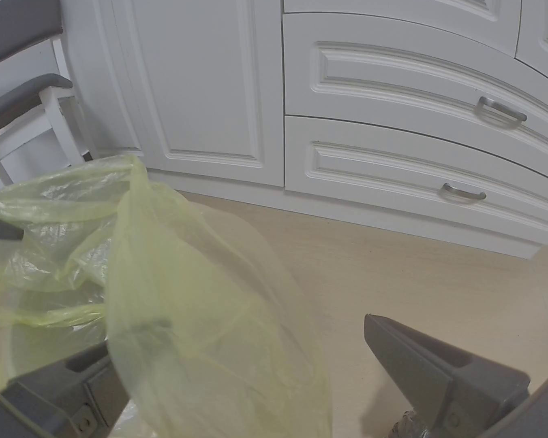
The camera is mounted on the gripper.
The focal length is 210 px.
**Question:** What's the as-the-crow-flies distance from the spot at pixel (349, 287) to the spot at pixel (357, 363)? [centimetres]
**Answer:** Around 14.8 centimetres.

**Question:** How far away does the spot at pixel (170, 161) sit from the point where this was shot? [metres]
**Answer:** Around 0.561 metres.

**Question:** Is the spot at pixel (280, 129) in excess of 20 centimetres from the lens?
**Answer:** Yep.

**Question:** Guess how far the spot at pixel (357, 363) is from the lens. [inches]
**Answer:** Around 11.7 inches.

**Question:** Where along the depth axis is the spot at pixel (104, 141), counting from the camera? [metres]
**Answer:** Around 0.583 metres.

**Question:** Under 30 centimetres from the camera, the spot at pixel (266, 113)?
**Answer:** Nope.

